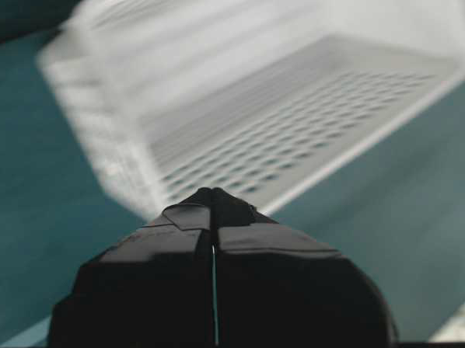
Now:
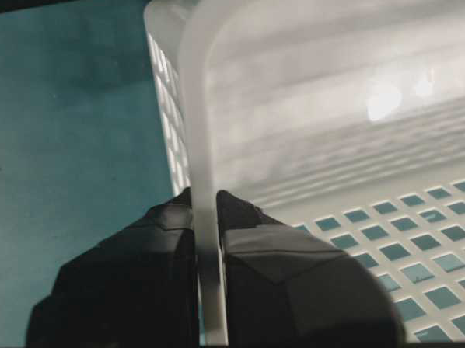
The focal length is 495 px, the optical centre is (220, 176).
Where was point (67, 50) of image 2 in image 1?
[3, 78]
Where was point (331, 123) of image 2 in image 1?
[182, 99]
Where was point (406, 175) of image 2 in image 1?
[239, 123]
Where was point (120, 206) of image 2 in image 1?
[58, 179]
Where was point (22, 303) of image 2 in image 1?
[4, 264]
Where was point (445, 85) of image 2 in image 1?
[245, 64]
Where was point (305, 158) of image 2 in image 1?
[172, 125]
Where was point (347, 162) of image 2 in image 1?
[200, 123]
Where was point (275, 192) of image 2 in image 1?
[159, 151]
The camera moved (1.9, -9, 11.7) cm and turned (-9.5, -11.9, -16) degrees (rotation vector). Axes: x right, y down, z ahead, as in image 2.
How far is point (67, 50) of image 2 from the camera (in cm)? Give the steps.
Same point in image 1: (3, 78)
Lens distortion: small
Without the rotation = (3, 78) rotated by (9.5, 11.9, 16) degrees = (153, -44)
Parallax in y = -44 − 50 = -94 px
Pixels from centre = -44 − 176 = -220 px
Depth = (focal length × move down − pixels from centre × move ahead) ÷ parallax = (495 × (-9) − (-220) × 11.7) ÷ (-94) = (-4455 − (-2574)) ÷ (-94) = -1881 ÷ (-94) = 20.0 cm
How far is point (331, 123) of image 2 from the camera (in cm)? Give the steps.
Same point in image 1: (182, 99)
Lens distortion: small
Without the rotation = (182, 99) rotated by (9.5, 11.9, 16) degrees = (321, 18)
Parallax in y = 18 − 123 = -105 px
Pixels from centre = 18 − 176 = -158 px
Depth = (focal length × move down − pixels from centre × move ahead) ÷ parallax = (495 × (-9) − (-158) × 11.7) ÷ (-105) = (-4455 − (-1848.6)) ÷ (-105) = -2606.4 ÷ (-105) = 24.8 cm
